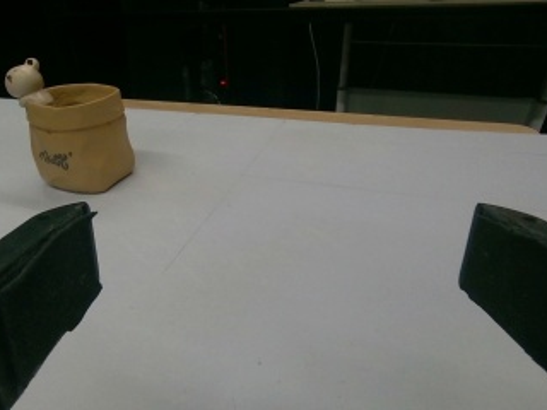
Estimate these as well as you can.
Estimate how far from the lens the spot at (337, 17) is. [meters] 1.00 m
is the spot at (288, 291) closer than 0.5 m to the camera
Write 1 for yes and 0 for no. 1
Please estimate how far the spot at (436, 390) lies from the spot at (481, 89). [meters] 1.70 m
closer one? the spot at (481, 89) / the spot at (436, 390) the spot at (436, 390)
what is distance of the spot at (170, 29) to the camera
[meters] 1.49 m
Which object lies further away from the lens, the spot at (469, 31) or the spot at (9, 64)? the spot at (469, 31)
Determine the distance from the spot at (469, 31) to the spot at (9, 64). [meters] 1.72 m
